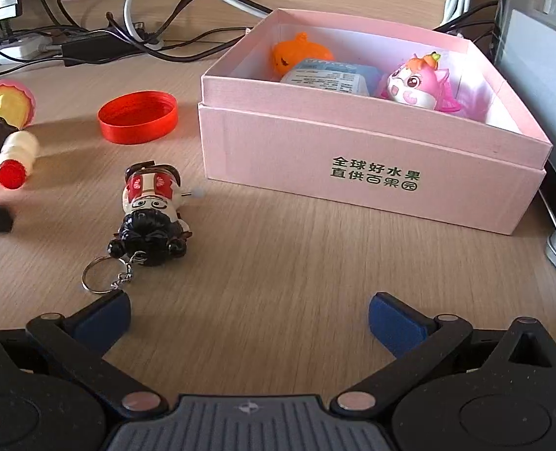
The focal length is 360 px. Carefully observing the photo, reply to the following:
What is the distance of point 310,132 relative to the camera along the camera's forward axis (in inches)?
7.04

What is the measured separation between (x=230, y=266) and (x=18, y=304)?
10.8cm

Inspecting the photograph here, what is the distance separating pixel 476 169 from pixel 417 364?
139mm

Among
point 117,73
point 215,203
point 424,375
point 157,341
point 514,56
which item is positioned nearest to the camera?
point 424,375

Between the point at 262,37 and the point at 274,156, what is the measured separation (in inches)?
5.14

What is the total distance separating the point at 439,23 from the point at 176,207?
1.213ft

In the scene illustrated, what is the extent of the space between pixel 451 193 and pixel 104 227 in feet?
0.625

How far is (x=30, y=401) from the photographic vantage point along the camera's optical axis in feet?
0.155

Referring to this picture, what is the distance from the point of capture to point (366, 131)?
0.172 meters

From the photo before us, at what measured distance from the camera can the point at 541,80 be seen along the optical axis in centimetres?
21.1

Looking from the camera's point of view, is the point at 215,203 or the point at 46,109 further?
the point at 46,109

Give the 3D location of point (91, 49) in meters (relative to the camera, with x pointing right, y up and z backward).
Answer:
(-0.225, 0.216, -0.365)

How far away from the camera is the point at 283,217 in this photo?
0.648 ft

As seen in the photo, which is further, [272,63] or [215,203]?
[272,63]

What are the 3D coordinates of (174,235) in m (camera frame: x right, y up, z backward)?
(-0.045, -0.005, -0.154)

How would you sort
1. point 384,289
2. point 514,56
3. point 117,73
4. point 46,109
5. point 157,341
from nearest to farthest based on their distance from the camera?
point 157,341 < point 384,289 < point 514,56 < point 46,109 < point 117,73

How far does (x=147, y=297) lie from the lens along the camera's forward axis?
155 mm

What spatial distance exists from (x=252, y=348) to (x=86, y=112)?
0.255 meters

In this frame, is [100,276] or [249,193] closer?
[100,276]

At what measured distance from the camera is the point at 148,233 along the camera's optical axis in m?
0.149

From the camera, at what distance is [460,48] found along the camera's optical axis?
28.4cm

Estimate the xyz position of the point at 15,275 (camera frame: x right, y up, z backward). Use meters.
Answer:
(-0.135, -0.028, -0.153)

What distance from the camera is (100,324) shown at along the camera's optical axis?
0.322 feet
